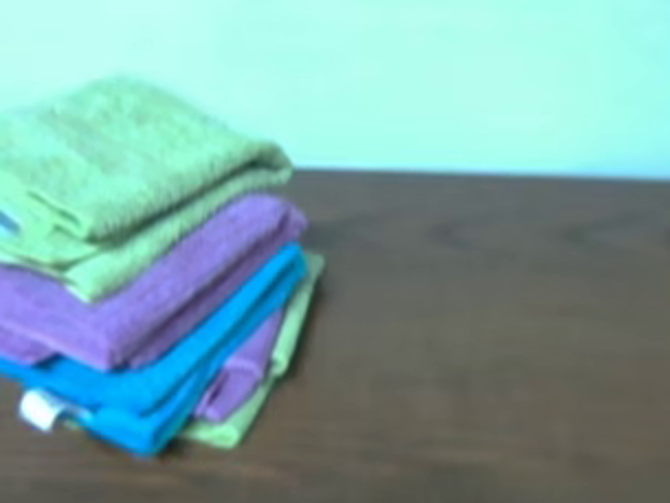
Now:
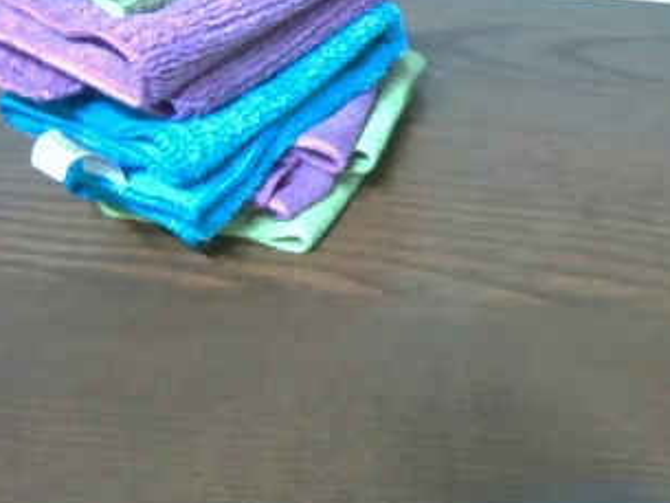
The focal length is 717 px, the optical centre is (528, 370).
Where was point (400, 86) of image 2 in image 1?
[304, 292]
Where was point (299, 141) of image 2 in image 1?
[226, 362]
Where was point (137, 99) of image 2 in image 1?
[103, 365]
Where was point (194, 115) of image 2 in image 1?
[146, 365]
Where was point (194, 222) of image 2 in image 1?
[148, 441]
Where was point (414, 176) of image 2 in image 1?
[319, 368]
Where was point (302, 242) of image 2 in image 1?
[232, 438]
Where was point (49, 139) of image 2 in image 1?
[34, 395]
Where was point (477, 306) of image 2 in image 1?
[374, 480]
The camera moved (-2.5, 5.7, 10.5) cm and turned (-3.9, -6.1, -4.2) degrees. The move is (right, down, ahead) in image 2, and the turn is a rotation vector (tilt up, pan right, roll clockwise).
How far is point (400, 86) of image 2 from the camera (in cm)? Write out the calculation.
In image 1: (304, 292)
Lens distortion: small
With the camera's turn undone = (304, 292) rotated by (3.9, 6.1, 4.2) degrees = (391, 232)
Shift in y = 232 - 86 = 146 px
Pixels from centre = 232 - 370 = -138 px
Depth = (focal length × move down - pixels from centre × move ahead) / shift = (717 × 5.7 - (-138) × 10.5) / 146 = (4086.9 - (-1449)) / 146 = 5535.9 / 146 = 37.9 cm
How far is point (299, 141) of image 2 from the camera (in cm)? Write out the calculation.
In image 1: (226, 362)
Lens distortion: small
With the camera's turn undone = (226, 362) rotated by (3.9, 6.1, 4.2) degrees = (314, 296)
Shift in y = 296 - 141 = 155 px
Pixels from centre = 296 - 370 = -74 px
Depth = (focal length × move down - pixels from centre × move ahead) / shift = (717 × 5.7 - (-74) × 10.5) / 155 = (4086.9 - (-777)) / 155 = 4863.9 / 155 = 31.4 cm
